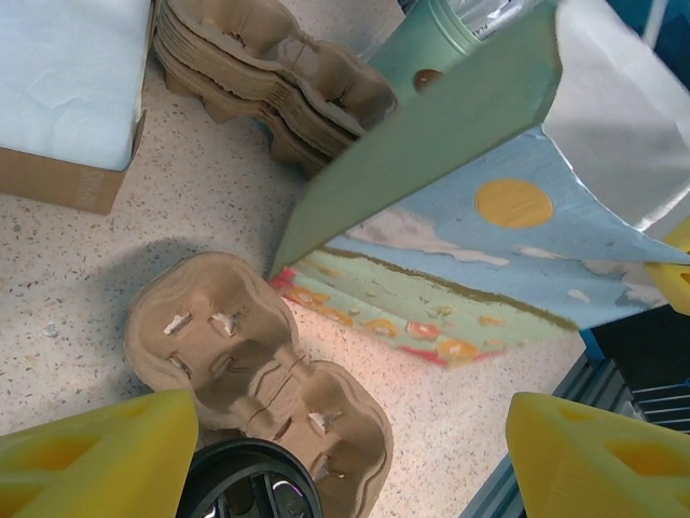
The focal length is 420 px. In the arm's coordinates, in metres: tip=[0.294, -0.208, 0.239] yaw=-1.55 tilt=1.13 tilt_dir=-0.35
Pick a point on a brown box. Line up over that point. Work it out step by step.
Brown box: at (35, 177)
Spot straight below the gripper: (127, 466)
Gap right in the image ~ -0.099 m
Gap up in the image ~ 0.152 m
Image right, in the arm's axes = (cos(yaw), sin(yaw)) = (cos(-1.55), sin(-1.55)) = (0.021, -1.000)
Image up, in the arm's axes = (-sin(yaw), cos(yaw)) = (1.000, 0.021)
Move = gap right * image right + gap up * image up = -0.099 * (0.021, -1.000) + 0.152 * (1.000, 0.021) = (0.150, 0.102) m
Target = tip + move = (0.294, -0.208) + (0.150, 0.102) = (0.444, -0.106) m
Length of the move = sqrt(0.150**2 + 0.102**2) = 0.181 m
Lined up to begin with (within 0.02 m)? 0.181 >= 0.02, so no
